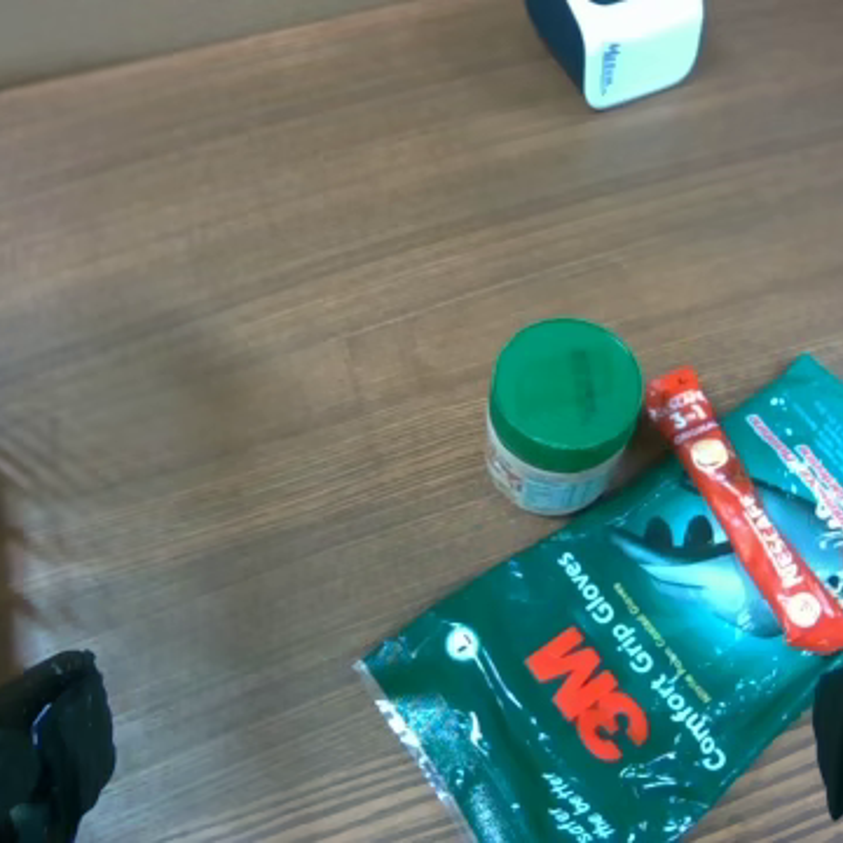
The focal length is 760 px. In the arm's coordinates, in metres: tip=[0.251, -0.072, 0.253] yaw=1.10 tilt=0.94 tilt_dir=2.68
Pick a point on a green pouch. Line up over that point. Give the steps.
Green pouch: at (595, 682)
Spot straight below the gripper: (476, 780)
Offset right in the picture ≈ 0.052 m
Offset up in the picture ≈ 0.040 m
Picture right, in the arm's axes = (cos(yaw), sin(yaw)) = (cos(1.10), sin(1.10)) = (0.454, 0.891)
Picture up, in the arm's axes = (-sin(yaw), cos(yaw)) = (-0.891, 0.454)
Move = offset right × picture right + offset up × picture up = 0.052 × (0.454, 0.891) + 0.040 × (-0.891, 0.454) = (-0.012, 0.064) m
New position = tip + move = (0.251, -0.072) + (-0.012, 0.064) = (0.239, -0.008) m
Length of the move = √((-0.012)² + 0.064²) = 0.065 m
Lined up before the move (within 0.02 m)? 0.065 ≥ 0.02, so no
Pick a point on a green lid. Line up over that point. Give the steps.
Green lid: at (563, 394)
Spot straight below the gripper: (476, 780)
Offset right in the picture ≈ 0.036 m
Offset up in the picture ≈ 0.147 m
Picture right, in the arm's axes = (cos(yaw), sin(yaw)) = (cos(1.10), sin(1.10)) = (0.454, 0.891)
Picture up, in the arm's axes = (-sin(yaw), cos(yaw)) = (-0.891, 0.454)
Move = offset right × picture right + offset up × picture up = 0.036 × (0.454, 0.891) + 0.147 × (-0.891, 0.454) = (-0.115, 0.099) m
New position = tip + move = (0.251, -0.072) + (-0.115, 0.099) = (0.136, 0.027) m
Length of the move = √((-0.115)² + 0.099²) = 0.152 m
Lined up before the move (within 0.02 m)? 0.152 ≥ 0.02, so no
